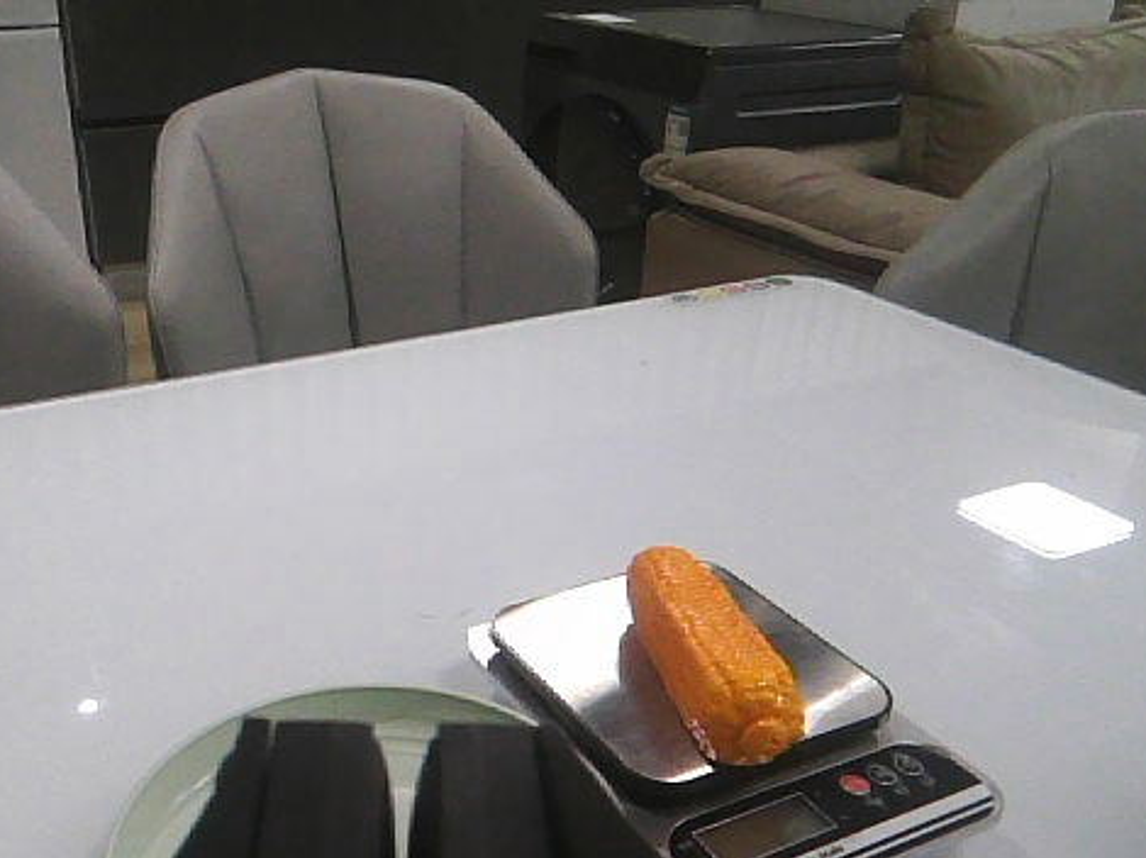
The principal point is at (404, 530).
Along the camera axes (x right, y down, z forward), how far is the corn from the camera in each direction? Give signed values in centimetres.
12.5, 5.9, 46.0
